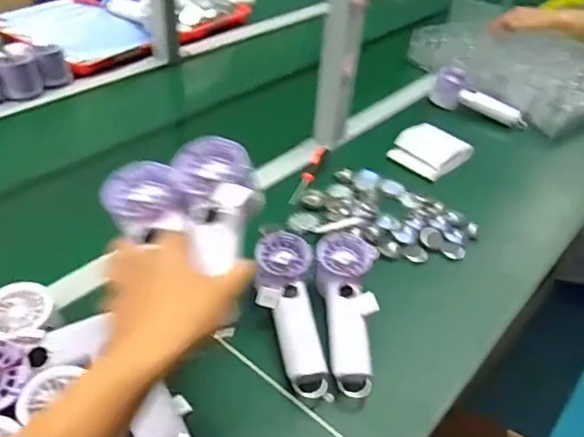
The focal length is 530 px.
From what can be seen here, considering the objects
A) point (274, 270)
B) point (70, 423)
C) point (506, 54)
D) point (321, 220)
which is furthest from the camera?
point (506, 54)

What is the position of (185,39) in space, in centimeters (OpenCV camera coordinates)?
(-23.0, -38.8, 117.4)

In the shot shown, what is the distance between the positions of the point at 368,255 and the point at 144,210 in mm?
267

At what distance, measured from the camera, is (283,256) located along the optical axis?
2.047ft

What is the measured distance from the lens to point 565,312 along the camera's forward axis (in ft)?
5.451

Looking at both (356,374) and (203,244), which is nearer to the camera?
(203,244)

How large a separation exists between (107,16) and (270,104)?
0.410 meters

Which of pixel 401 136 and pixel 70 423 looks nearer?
pixel 70 423

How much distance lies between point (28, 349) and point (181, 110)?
28.40 inches

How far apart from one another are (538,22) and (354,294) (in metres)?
0.925

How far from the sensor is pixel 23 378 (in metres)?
0.476

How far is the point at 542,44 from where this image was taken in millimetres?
1144

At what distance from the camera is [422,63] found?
1.127 m

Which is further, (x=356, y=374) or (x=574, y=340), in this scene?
(x=574, y=340)

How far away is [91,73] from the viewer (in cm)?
105.3

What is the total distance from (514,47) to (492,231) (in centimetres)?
53.9

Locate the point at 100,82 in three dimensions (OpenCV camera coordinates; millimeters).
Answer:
(-368, -262, 1056)

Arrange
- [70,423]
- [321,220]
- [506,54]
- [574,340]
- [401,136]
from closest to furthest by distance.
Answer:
[70,423] → [321,220] → [401,136] → [506,54] → [574,340]

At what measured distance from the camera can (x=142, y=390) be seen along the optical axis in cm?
33.3

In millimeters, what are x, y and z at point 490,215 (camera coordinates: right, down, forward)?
(339, -4, 884)

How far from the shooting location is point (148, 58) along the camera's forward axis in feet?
3.644

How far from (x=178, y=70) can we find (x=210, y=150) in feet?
2.323

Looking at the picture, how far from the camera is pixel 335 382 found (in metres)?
0.547
